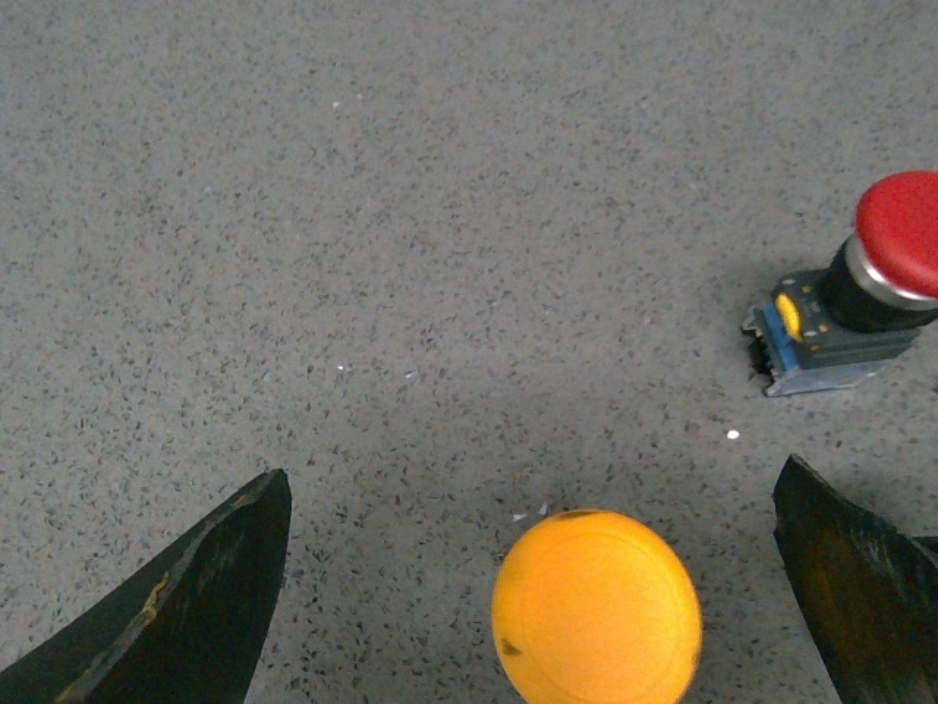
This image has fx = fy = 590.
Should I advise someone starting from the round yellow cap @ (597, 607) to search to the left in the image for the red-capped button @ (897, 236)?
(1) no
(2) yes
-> 1
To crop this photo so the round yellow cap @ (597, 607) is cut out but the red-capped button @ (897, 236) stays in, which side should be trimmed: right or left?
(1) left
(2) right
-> 1
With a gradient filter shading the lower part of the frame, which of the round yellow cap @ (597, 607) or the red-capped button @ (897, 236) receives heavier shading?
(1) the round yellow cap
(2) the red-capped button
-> 1
